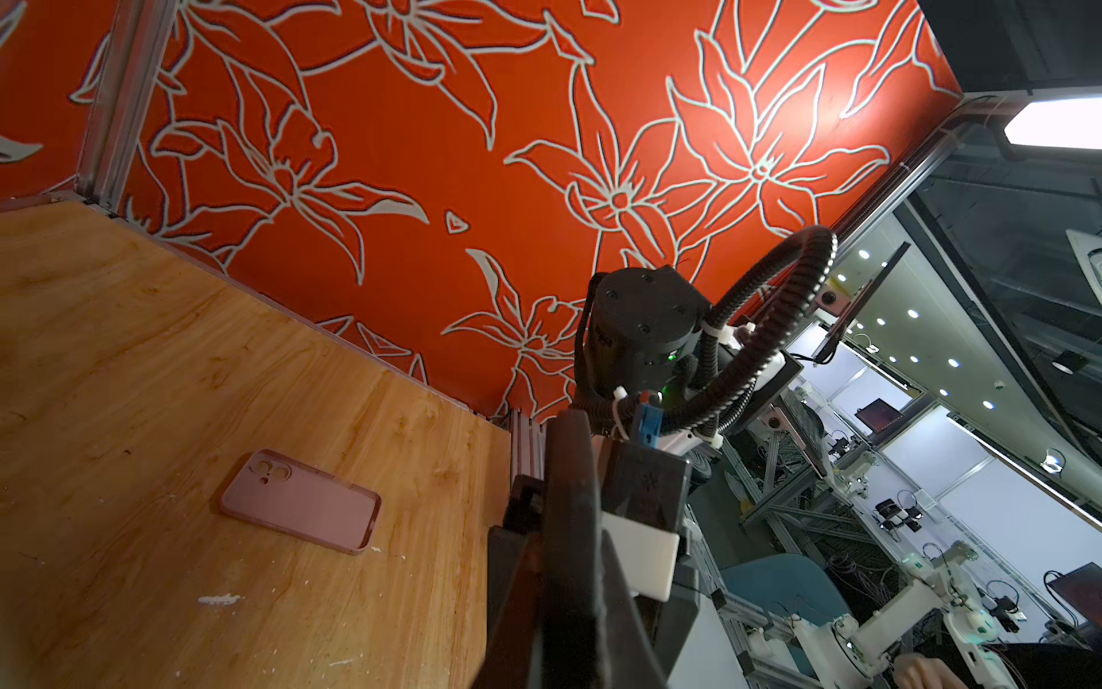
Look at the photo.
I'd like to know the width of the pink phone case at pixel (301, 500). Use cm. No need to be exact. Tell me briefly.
The pink phone case at pixel (301, 500) has a width of 7 cm.
